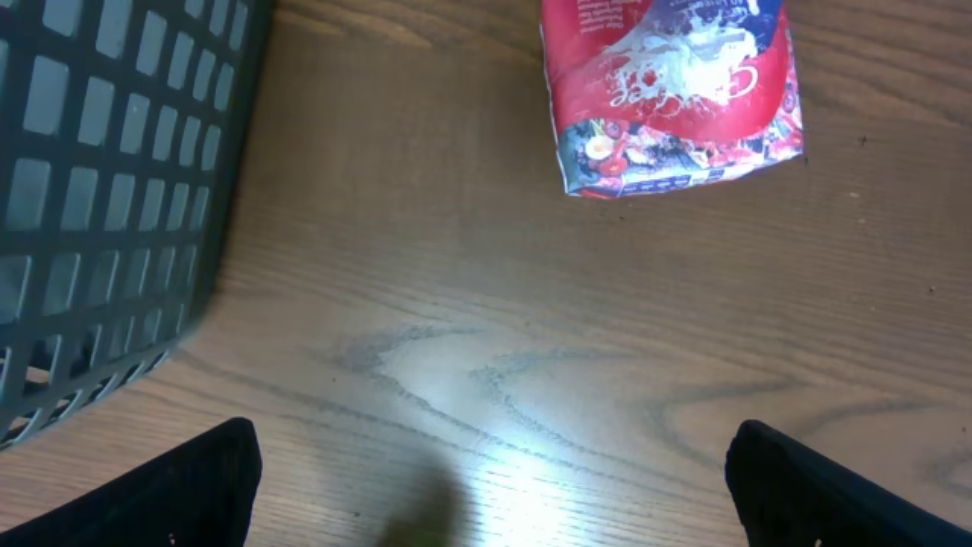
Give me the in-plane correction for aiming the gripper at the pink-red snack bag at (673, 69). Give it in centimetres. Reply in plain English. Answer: 9.8 cm to the right and 5.5 cm up, then it's aligned.
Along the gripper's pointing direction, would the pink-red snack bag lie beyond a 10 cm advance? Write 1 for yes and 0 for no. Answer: 1
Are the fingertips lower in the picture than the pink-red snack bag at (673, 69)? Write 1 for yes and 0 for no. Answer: 1.
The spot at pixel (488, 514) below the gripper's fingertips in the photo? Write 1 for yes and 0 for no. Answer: 1.
